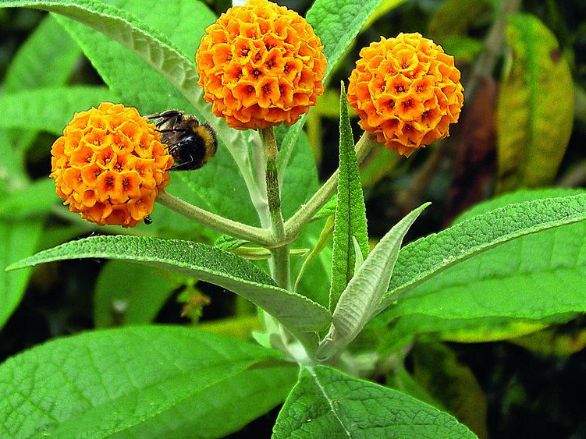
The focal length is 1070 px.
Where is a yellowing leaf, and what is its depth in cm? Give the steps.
Location: (532, 106)
Endpoints: (529, 186), (536, 20)
Apparent size = √((536 - 529)² + (186 - 20)²) = 166 px
Physical size ≈ 3.9 cm
Depth = focal length × physical size / apparent size = 1070 × 3.9 / 166 = 25.1 cm
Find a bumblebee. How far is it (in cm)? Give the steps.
Location: (185, 139)
Endpoints: (158, 114), (207, 161)
Apparent size = √((207 - 158)² + (161 - 114)²) = 68 px
Physical size ≈ 1.1 cm
Depth = focal length × physical size / apparent size = 1070 × 1.1 / 68 = 17.3 cm
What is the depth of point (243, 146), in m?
0.179
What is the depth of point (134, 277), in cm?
25.5
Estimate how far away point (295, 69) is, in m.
0.148
